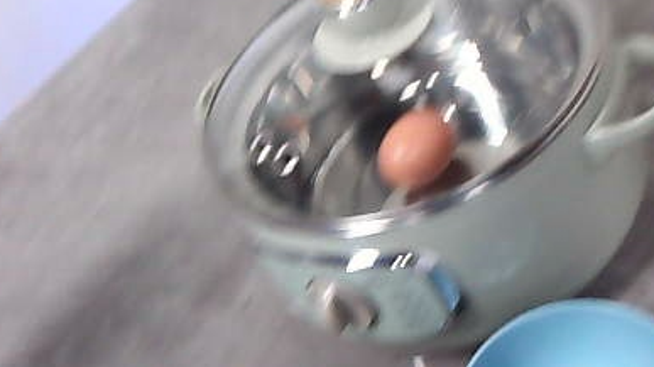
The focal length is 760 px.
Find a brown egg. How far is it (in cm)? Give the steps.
Position in the image: (416, 149)
Edges: (386, 179), (443, 122)
Size in pixels = √((443 − 386)² + (179 − 122)²) = 81 px
True size ≈ 5.0 cm
Depth = focal length × true size ÷ size in pixels = 760 × 5.0 ÷ 81 = 46.9 cm
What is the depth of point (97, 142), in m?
0.755
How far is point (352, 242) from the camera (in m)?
0.368
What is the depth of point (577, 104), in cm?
36.3
